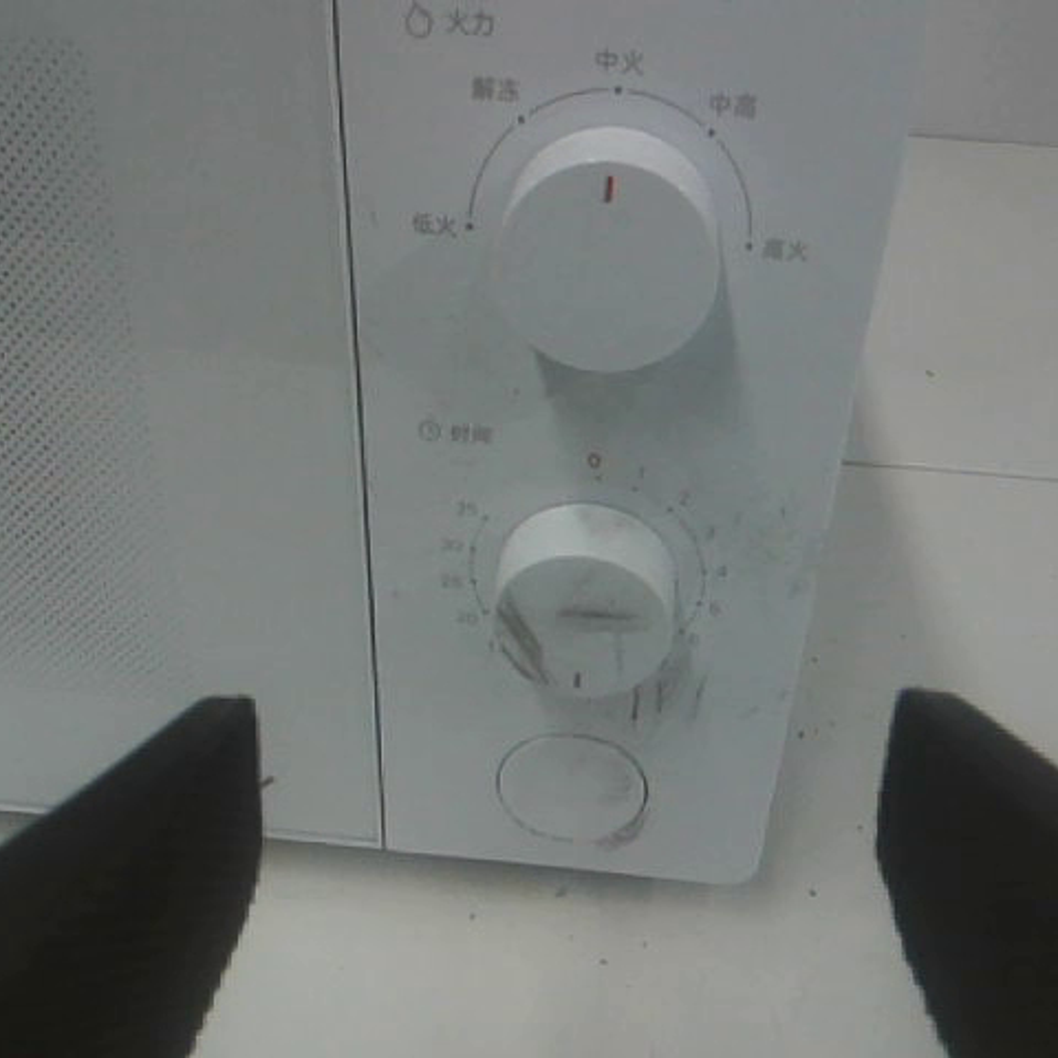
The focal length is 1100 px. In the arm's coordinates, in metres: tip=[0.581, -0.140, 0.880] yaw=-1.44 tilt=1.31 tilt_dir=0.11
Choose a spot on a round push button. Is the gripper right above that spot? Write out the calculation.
Round push button: at (574, 792)
Going straight down, the gripper lands: below the picture
Gap right in the picture ≈ 0.012 m
Gap up in the picture ≈ 0.091 m
Picture right, in the arm's axes = (cos(yaw), sin(yaw)) = (cos(-1.44), sin(-1.44)) = (0.130, -0.991)
Picture up, in the arm's axes = (-sin(yaw), cos(yaw)) = (0.991, 0.130)
Move = gap right · picture right + gap up · picture up = 0.012 · (0.130, -0.991) + 0.091 · (0.991, 0.130) = (0.092, 0.000) m
Target = tip + move = (0.581, -0.140) + (0.092, 0.000) = (0.673, -0.140) m
Distance to move = √(0.092² + 0.000²) = 0.092 m
Lined up (within 0.02 m)? 0.092 ≥ 0.02, so no
